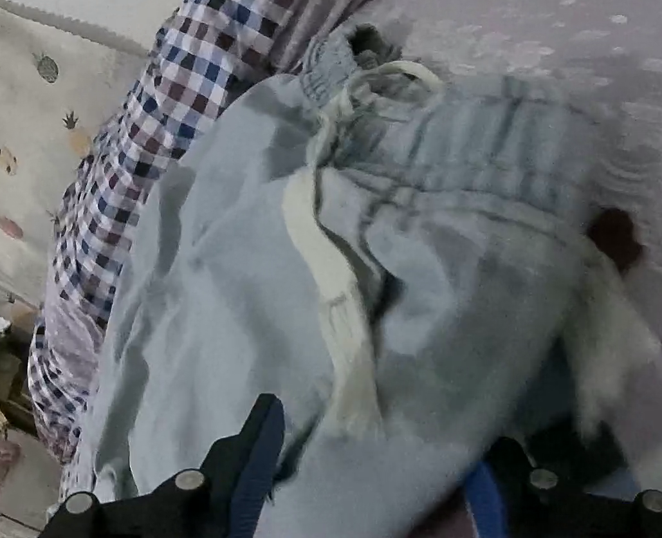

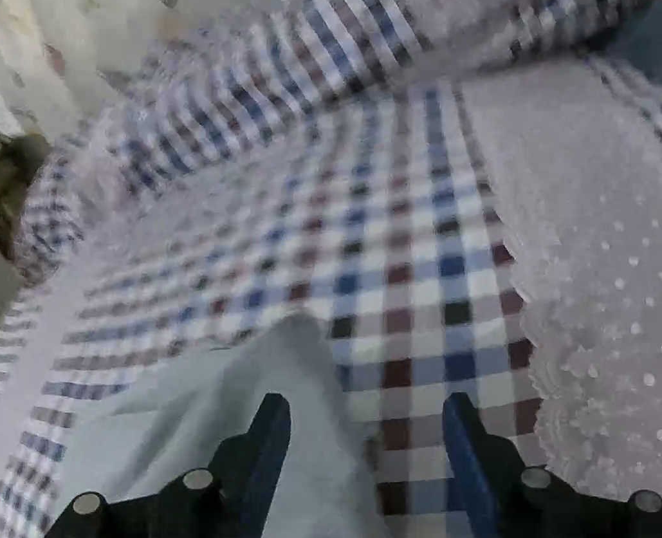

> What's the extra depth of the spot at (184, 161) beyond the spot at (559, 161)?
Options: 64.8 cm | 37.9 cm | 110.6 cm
37.9 cm
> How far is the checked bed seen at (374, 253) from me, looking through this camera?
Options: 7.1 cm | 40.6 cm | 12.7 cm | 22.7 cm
40.6 cm
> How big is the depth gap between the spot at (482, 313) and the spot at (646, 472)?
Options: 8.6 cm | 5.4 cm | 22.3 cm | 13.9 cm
13.9 cm
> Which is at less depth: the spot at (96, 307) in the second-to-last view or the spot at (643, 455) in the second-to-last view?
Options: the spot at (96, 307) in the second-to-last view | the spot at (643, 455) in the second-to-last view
the spot at (643, 455) in the second-to-last view
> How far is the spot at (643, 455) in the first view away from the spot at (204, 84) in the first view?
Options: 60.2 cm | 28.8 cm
60.2 cm
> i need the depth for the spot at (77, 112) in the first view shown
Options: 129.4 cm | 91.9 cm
91.9 cm
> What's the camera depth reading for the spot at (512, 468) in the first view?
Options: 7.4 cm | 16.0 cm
7.4 cm
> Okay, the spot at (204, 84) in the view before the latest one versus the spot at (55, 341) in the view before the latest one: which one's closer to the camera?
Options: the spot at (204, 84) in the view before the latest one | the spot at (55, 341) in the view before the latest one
the spot at (204, 84) in the view before the latest one
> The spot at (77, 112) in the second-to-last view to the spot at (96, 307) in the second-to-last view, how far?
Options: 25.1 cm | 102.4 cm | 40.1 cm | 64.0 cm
64.0 cm
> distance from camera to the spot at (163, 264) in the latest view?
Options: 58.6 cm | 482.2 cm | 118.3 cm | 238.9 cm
58.6 cm
